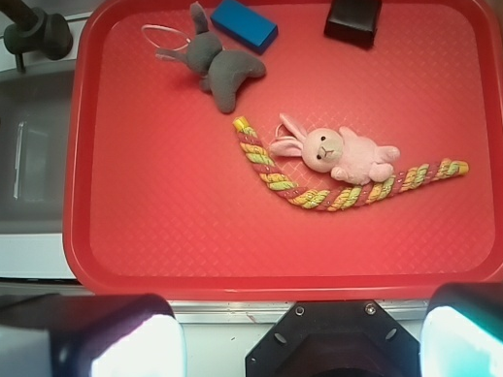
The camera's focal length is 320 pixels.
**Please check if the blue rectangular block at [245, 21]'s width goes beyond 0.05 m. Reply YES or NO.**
NO.

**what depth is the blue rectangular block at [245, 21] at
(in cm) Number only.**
32.0

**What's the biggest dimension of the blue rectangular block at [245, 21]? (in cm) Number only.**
6.8

